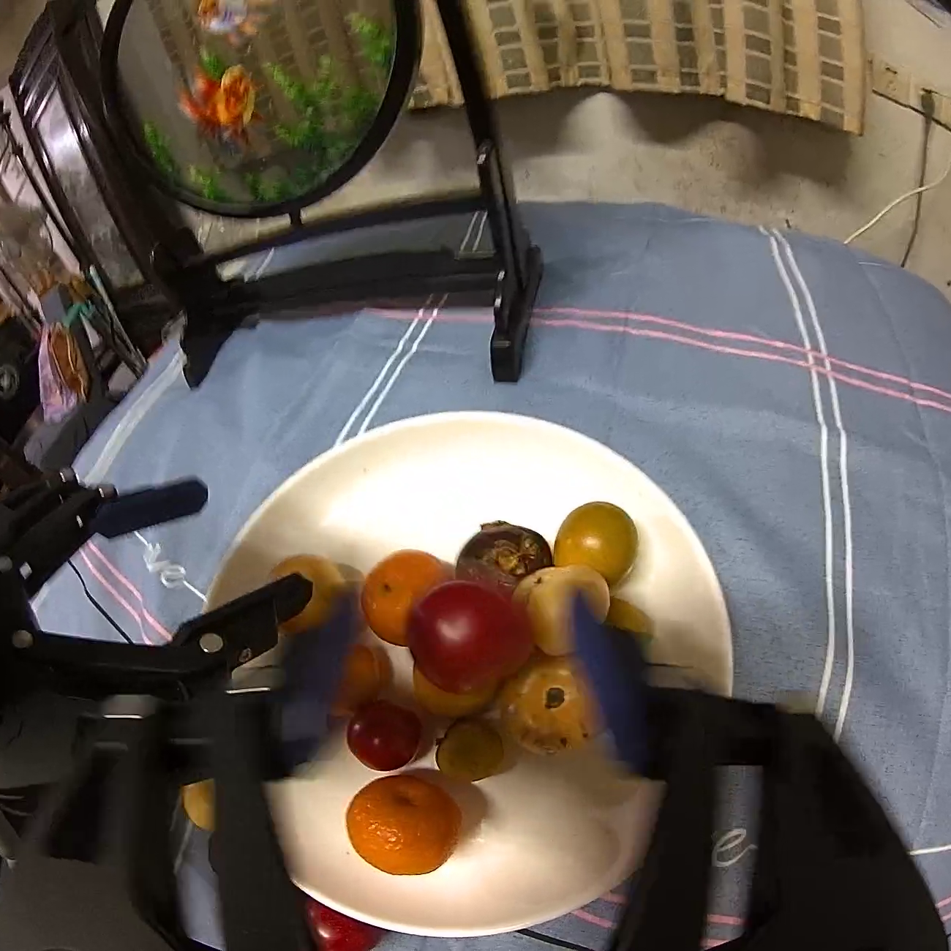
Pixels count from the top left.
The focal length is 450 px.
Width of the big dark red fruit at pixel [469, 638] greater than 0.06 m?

No

